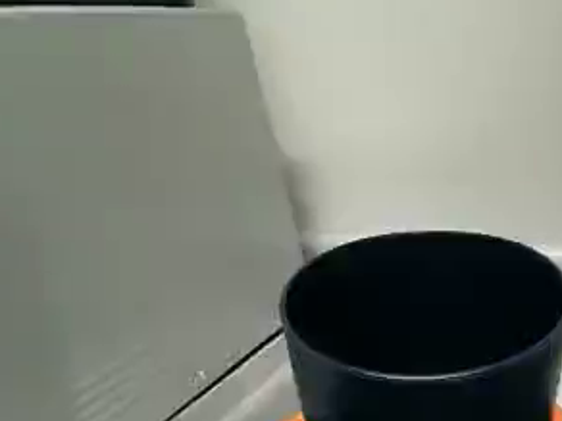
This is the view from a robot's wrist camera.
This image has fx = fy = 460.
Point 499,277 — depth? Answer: I'd estimate 0.150 meters.
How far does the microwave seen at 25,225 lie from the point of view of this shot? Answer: Roughly 0.340 meters from the viewpoint.
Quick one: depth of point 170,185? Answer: Estimated at 0.416 meters.
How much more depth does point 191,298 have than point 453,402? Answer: Estimated 0.338 meters.
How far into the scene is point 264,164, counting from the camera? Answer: Approximately 0.495 meters.
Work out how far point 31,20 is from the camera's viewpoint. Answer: Looks like 0.355 meters.
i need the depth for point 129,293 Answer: 0.385 meters, roughly.
